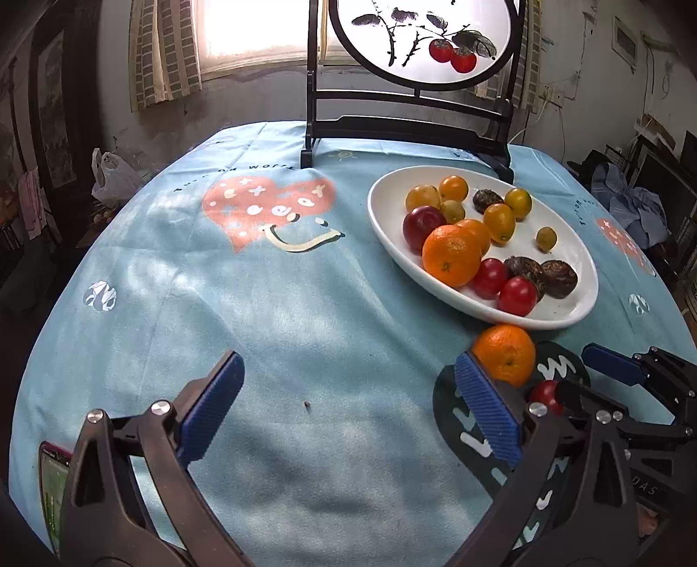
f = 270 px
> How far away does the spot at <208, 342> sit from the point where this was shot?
164 mm
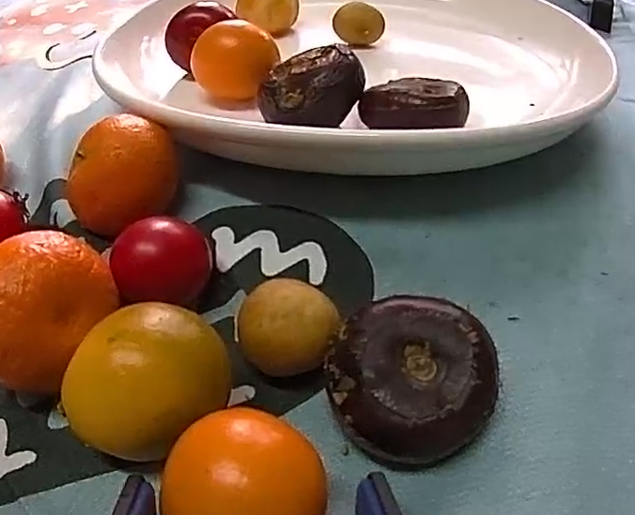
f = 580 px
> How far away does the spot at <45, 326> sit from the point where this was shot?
137 mm
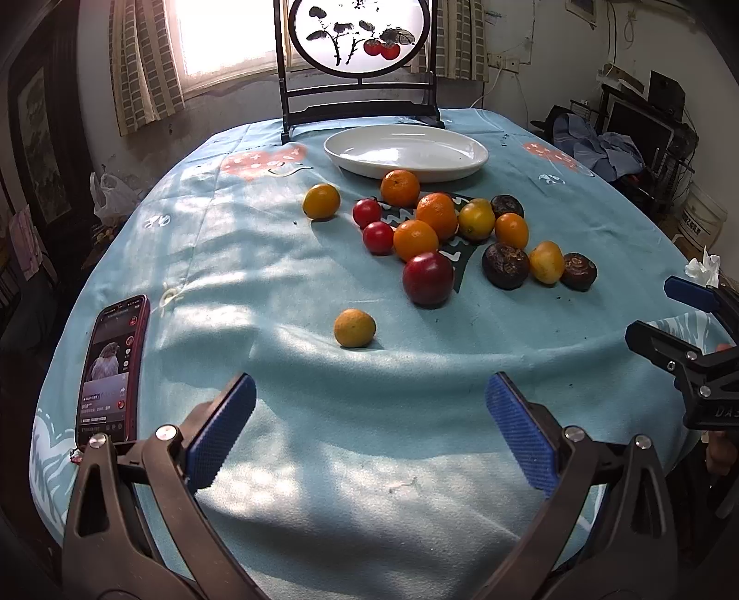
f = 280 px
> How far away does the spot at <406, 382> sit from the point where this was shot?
155 mm
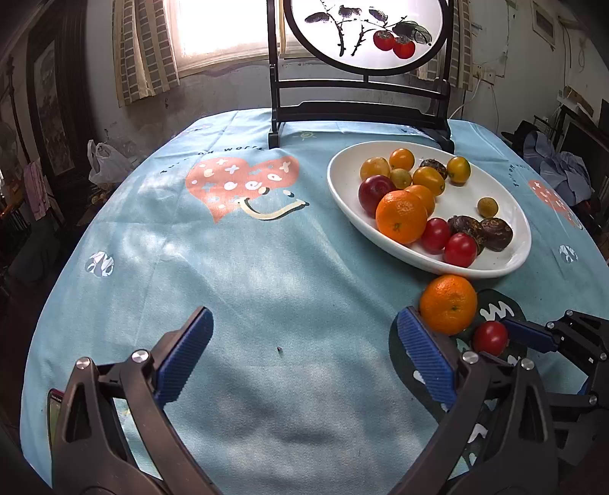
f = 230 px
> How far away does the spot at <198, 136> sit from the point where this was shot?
427 mm
